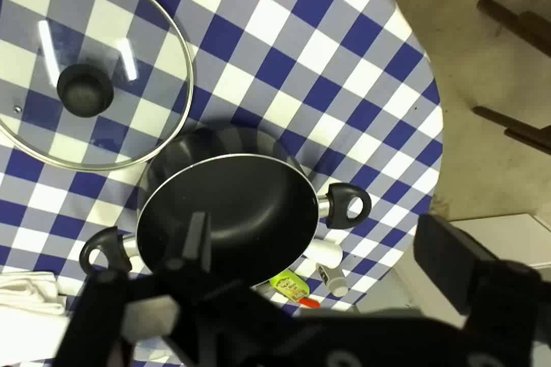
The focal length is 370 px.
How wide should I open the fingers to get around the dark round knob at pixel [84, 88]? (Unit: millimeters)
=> ~56 mm
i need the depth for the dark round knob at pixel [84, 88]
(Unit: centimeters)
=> ~39.7 cm
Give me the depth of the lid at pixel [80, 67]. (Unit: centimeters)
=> ~41.3 cm
